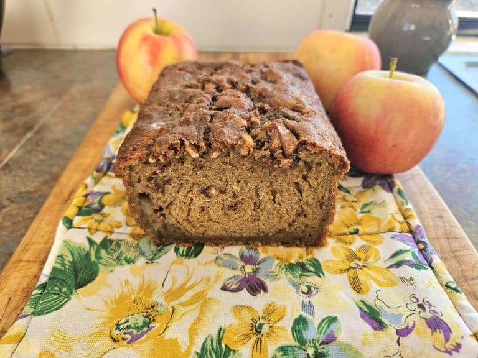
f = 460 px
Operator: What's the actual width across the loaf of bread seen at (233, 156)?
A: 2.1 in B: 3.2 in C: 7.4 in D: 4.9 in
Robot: D: 4.9 in
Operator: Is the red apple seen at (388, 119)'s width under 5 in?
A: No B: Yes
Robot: B: Yes
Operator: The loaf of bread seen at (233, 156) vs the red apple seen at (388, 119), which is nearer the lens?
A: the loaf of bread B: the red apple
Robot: A: the loaf of bread
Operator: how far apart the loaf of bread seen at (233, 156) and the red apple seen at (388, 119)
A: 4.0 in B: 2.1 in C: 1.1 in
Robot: A: 4.0 in
